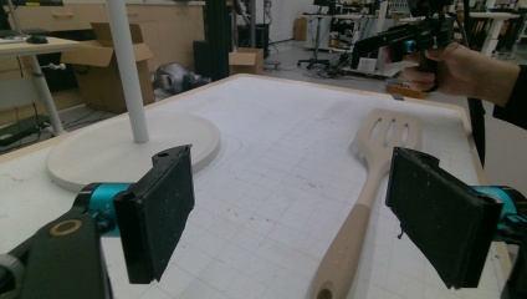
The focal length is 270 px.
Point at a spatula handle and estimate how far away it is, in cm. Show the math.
Position in the image: (333, 277)
Opposite edges: (330, 248), (358, 261)
Size in the image = sqrt((358 - 330)^2 + (261 - 248)^2) = 31 px
Real size: about 2.1 cm
Distance from the camera = focal length * real size / size in the image = 270 * 2.1 / 31 = 18.3 cm
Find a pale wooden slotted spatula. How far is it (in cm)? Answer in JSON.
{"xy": [390, 128], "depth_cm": 42.1}
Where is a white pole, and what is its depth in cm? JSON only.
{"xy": [128, 62], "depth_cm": 30.8}
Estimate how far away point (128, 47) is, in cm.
30.3
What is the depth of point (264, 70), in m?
3.553
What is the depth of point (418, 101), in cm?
56.0
